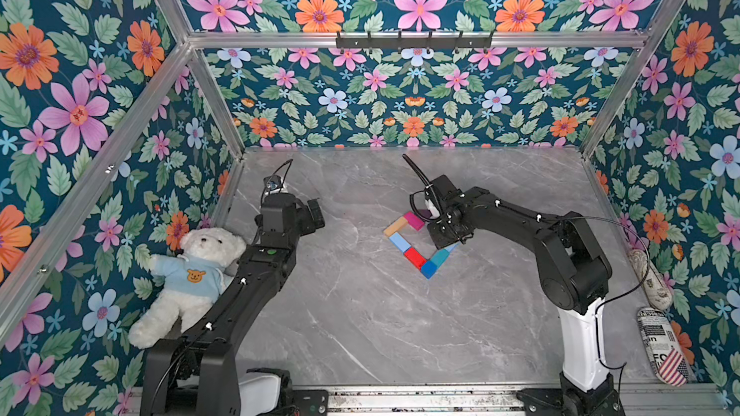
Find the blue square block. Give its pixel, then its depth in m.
(428, 268), 0.946 m
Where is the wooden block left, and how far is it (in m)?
(401, 222), 1.030 m
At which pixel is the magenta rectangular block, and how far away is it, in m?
(412, 219), 1.029 m
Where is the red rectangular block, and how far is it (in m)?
(413, 256), 0.979 m
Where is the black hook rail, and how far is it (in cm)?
(345, 39), 93.5 cm
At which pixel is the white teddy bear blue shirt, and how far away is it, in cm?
(190, 277), 84.9 cm
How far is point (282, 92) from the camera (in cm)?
109.1
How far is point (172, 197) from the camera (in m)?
0.937
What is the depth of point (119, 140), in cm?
70.6
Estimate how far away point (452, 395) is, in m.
0.773
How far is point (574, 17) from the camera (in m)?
0.921
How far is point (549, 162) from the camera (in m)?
1.195
